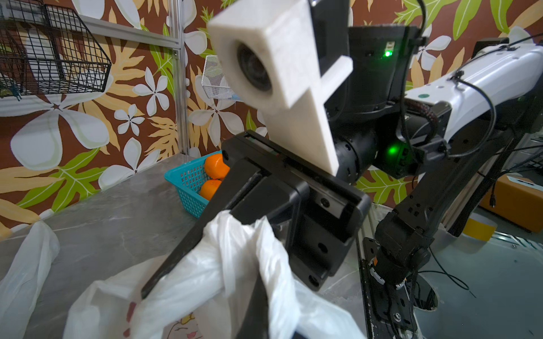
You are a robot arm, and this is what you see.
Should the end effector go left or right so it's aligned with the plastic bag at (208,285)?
Left.
